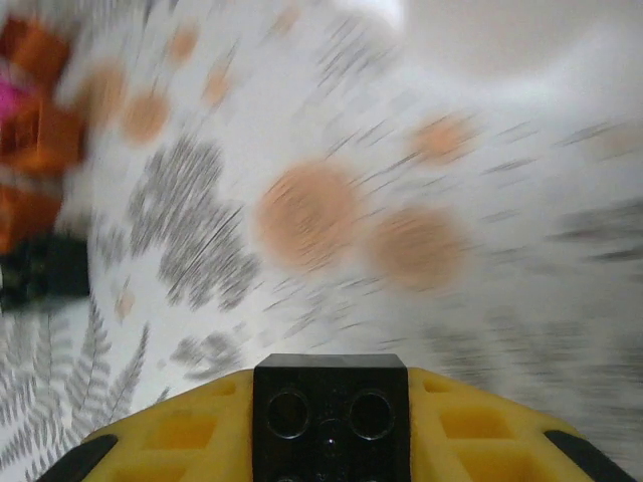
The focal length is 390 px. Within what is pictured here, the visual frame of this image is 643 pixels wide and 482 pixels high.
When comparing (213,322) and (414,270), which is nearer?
(414,270)

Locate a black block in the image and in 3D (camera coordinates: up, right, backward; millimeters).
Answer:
(330, 402), at (-29, 1, -71)

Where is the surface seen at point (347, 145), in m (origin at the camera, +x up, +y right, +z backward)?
(0.035, 0.008, -0.144)

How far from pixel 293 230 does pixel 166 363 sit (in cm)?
7.5

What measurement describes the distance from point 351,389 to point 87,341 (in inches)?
6.03

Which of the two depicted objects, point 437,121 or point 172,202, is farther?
point 172,202

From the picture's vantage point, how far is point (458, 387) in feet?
0.26

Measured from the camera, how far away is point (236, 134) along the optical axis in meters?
0.17

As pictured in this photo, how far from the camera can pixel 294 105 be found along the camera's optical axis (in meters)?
0.16

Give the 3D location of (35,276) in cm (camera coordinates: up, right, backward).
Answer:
(-1.5, -12.4, -16.6)

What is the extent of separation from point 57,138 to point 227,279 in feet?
0.38

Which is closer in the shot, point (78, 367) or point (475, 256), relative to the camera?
point (475, 256)

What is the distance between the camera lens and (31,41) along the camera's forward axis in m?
0.20

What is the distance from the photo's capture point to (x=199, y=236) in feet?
0.53

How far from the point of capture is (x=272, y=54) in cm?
16.7

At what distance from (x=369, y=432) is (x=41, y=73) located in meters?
0.25

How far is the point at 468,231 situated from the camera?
0.400 feet

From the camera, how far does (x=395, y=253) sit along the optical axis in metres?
0.13
